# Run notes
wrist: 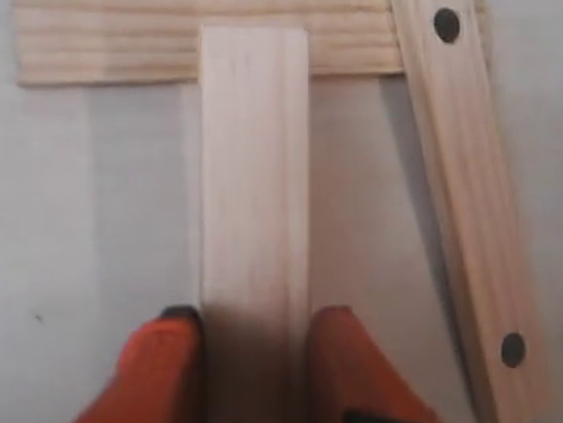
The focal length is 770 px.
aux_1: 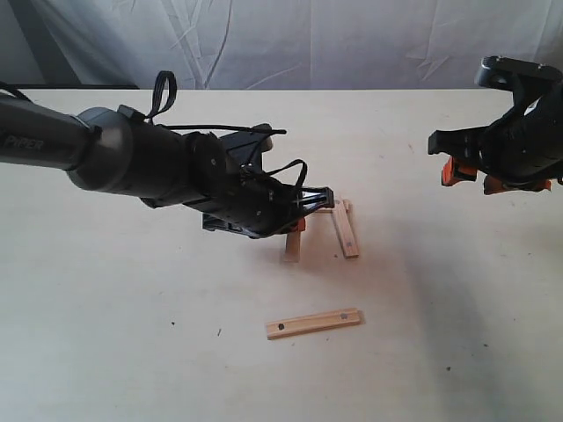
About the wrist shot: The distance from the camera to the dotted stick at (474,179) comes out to 18.0 cm.
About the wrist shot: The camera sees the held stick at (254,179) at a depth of 12.0 cm.
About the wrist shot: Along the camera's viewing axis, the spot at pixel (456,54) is 17.7 cm out.
